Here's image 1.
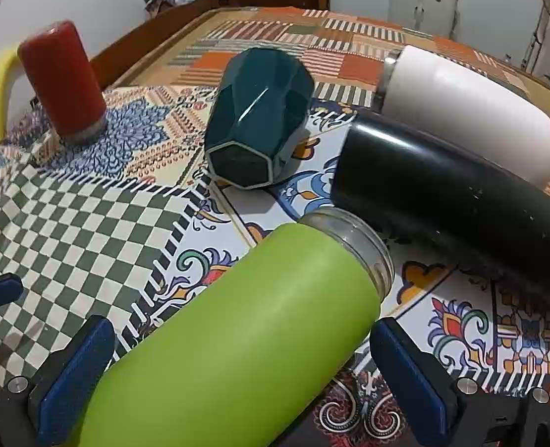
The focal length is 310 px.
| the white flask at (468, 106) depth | 15.2 cm. |
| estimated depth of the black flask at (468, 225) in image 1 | 13.2 cm. |
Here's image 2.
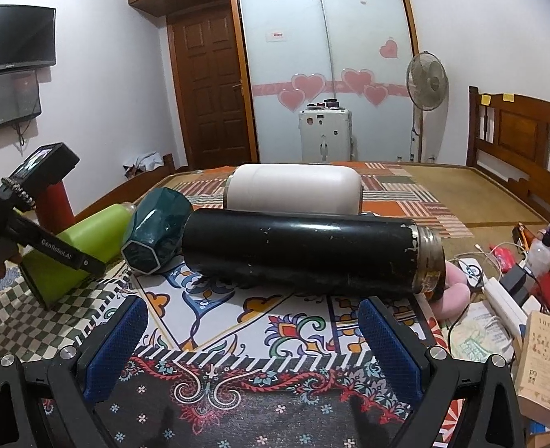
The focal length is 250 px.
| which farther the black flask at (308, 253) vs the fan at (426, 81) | The fan. |
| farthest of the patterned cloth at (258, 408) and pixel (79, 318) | Pixel (79, 318). |
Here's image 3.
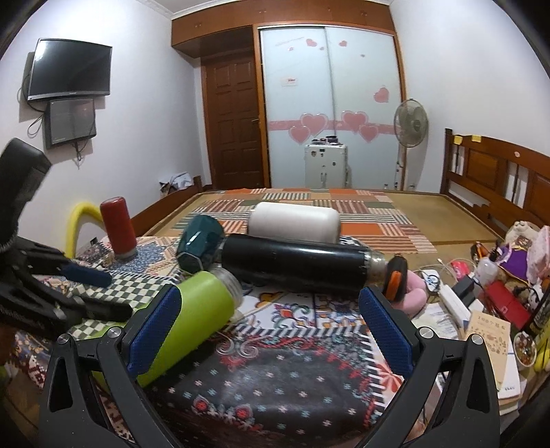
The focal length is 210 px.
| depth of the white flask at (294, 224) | 29.3 cm. |
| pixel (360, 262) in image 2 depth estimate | 16.3 cm. |
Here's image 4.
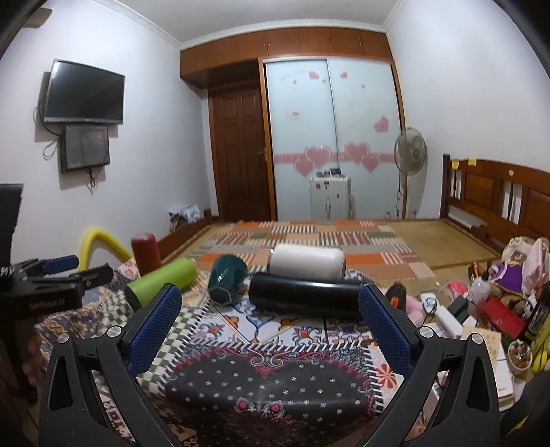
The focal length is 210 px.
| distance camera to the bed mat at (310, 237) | 117.6 cm. |
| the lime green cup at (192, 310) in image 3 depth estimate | 17.6 cm. |
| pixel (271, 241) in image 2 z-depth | 18.0 cm. |
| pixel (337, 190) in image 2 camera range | 21.7 cm. |
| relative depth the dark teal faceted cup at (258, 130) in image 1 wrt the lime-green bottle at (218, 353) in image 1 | 8.2 cm. |
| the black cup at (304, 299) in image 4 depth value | 29.7 cm. |
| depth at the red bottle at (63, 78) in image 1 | 19.5 cm. |
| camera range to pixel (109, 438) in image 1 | 6.6 cm. |
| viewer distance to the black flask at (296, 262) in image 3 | 24.0 cm. |
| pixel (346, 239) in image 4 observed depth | 110.5 cm. |
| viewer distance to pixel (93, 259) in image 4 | 103.6 cm. |
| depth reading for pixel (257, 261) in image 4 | 95.1 cm. |
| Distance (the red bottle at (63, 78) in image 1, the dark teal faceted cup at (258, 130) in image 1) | 18.6 cm. |
